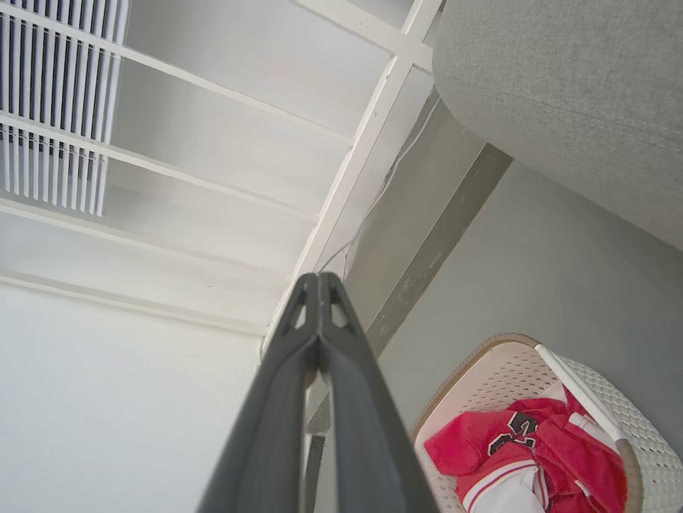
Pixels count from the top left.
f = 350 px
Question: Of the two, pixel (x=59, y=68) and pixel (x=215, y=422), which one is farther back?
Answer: pixel (x=215, y=422)

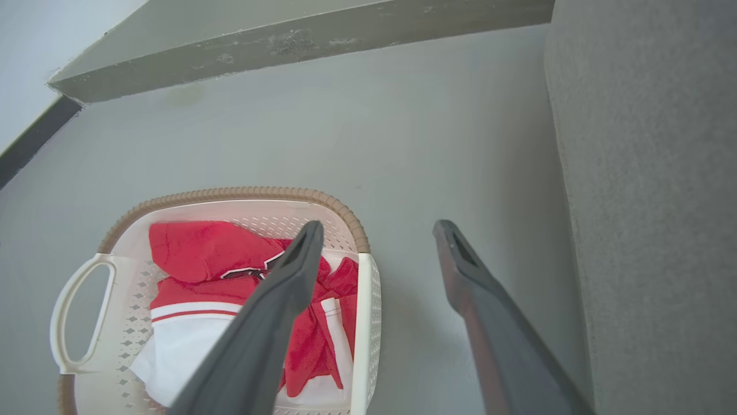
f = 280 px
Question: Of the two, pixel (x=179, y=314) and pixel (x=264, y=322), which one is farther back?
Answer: pixel (x=179, y=314)

